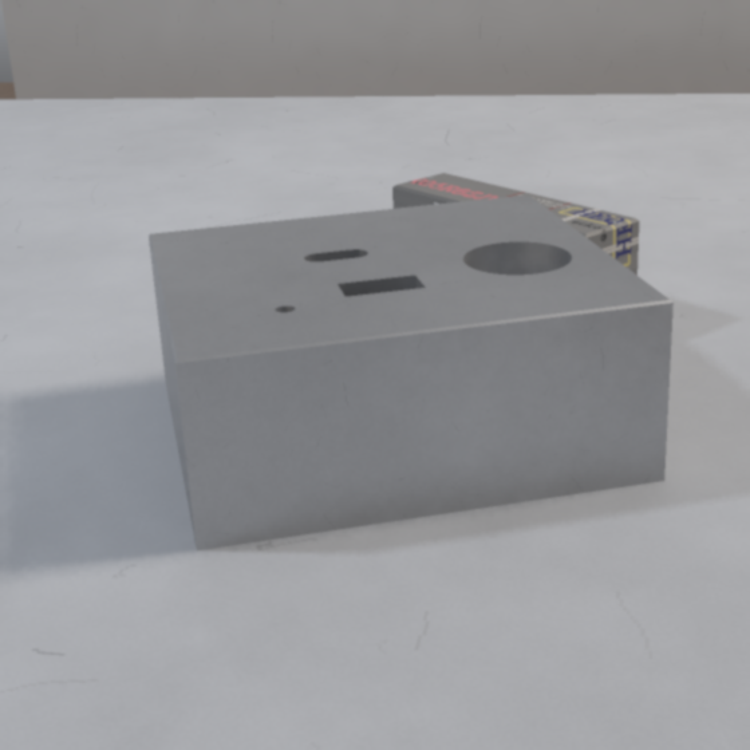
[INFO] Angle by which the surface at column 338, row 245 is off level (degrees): 2°
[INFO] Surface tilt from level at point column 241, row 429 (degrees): 90°
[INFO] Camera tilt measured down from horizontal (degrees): 23°
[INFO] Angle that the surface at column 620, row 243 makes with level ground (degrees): 90°
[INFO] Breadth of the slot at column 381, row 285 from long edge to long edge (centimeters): 1 cm
